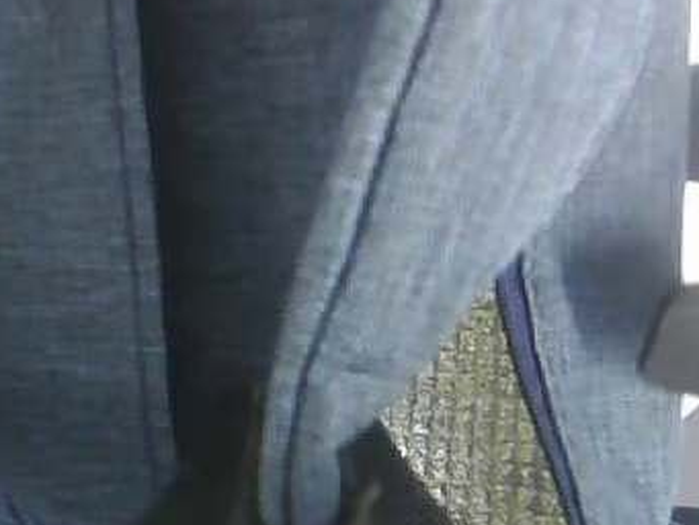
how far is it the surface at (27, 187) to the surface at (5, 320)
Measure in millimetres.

~18 millimetres.

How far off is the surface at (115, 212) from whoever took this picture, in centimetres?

~13.0 centimetres.

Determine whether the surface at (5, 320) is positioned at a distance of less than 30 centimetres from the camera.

Yes.

